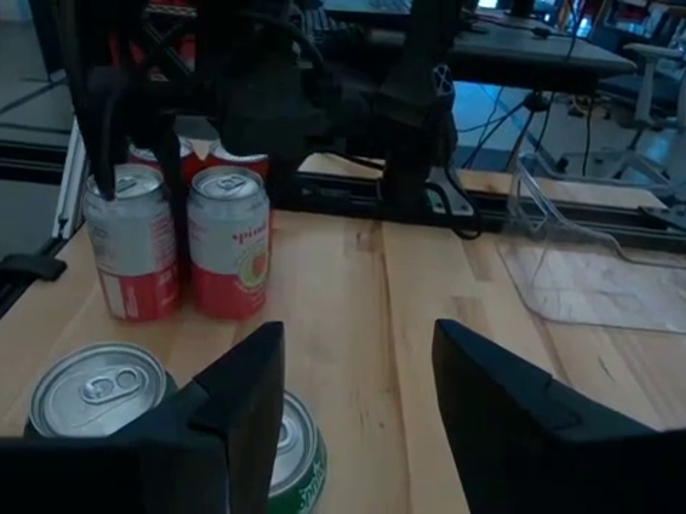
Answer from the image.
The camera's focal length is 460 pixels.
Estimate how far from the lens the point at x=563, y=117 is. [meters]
3.792
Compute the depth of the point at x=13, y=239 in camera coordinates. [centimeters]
171.2
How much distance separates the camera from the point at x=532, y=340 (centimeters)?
44.1
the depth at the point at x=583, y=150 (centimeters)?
323.6
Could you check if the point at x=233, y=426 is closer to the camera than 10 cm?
yes
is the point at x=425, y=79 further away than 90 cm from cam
no
